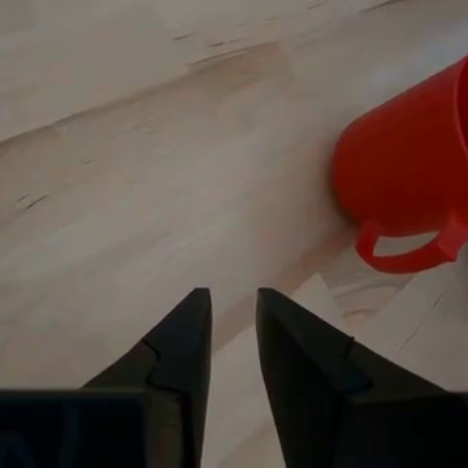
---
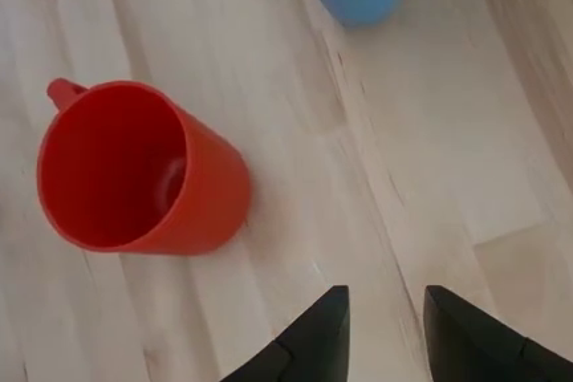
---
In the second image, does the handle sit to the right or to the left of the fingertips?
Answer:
Left
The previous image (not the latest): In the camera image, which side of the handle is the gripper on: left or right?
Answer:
Left
